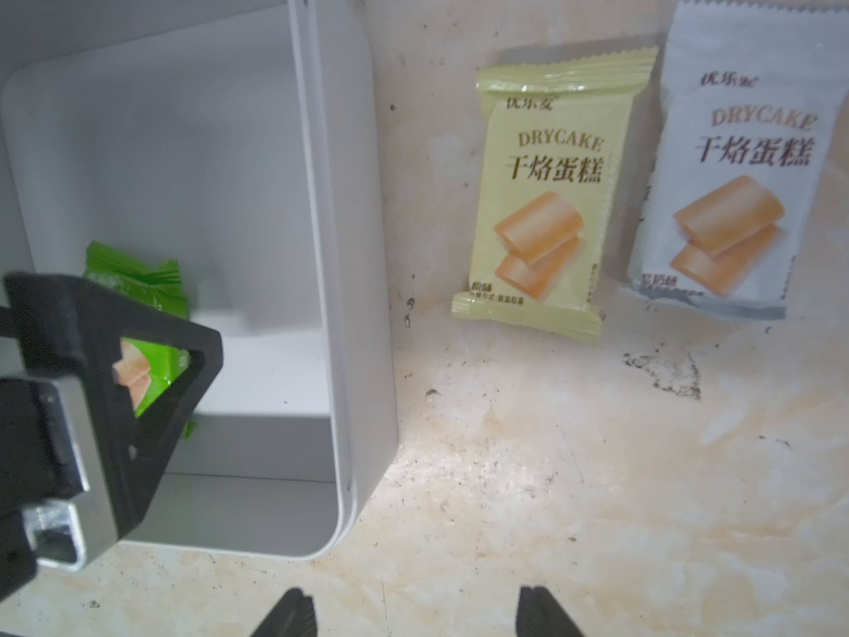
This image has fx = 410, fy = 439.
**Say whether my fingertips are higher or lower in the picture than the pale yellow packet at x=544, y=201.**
Lower.

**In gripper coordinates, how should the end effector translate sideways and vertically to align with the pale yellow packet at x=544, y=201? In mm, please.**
Right: 41 millimeters; up: 69 millimeters.

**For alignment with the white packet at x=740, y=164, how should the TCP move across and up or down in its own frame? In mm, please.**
Right: 96 millimeters; up: 81 millimeters.

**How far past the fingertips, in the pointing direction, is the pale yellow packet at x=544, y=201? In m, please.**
0.082 meters.

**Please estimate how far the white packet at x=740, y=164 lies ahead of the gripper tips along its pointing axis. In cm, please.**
7.3 centimeters.

